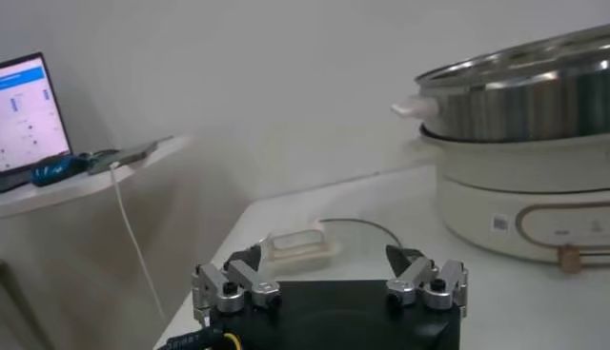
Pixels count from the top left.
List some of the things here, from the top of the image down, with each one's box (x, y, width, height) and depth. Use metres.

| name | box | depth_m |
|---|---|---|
| stainless steel steamer pot | [393, 25, 217, 118] | 0.270 |
| white electric cooker | [393, 26, 217, 246] | 0.301 |
| laptop | [0, 52, 71, 140] | 0.689 |
| white plastic handle | [392, 95, 46, 26] | 0.385 |
| white plastic handle | [403, 138, 40, 27] | 0.415 |
| blue computer mouse | [30, 154, 60, 32] | 0.459 |

